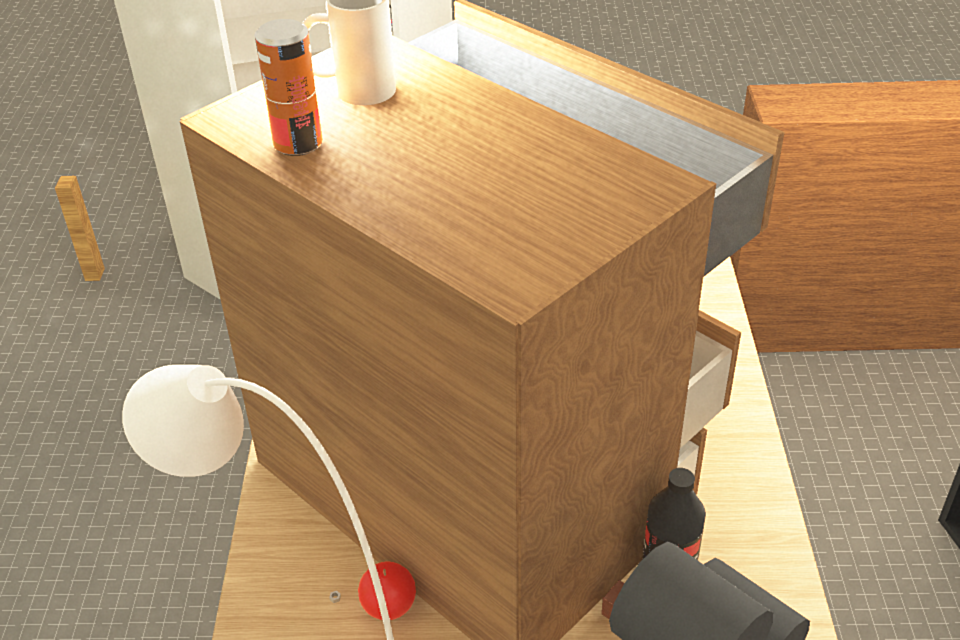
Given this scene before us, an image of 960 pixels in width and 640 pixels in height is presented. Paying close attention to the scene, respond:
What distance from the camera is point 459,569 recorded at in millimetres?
1309

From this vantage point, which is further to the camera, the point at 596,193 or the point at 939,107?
the point at 939,107

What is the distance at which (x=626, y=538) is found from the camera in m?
1.394

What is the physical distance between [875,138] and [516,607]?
1470 millimetres

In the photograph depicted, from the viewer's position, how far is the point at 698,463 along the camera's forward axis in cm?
149.1

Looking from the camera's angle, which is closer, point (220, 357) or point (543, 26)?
point (220, 357)

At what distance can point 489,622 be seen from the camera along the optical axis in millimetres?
1323

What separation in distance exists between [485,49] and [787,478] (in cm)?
72.0

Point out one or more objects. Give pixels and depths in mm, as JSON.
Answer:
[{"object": "can", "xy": [289, 86], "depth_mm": 1129}]

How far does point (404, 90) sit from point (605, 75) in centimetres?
24.6

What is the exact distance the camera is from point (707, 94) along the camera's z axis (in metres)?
3.610

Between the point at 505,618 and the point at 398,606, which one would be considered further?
the point at 398,606

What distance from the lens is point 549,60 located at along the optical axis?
1.398 meters

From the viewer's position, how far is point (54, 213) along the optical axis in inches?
125.93

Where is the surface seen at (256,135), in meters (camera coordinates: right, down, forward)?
(-0.242, -0.200, 1.220)

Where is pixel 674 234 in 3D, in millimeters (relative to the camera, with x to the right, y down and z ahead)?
(192, -85, 1113)

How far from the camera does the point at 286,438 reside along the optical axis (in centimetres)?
149.2

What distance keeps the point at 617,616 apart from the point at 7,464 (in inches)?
71.96
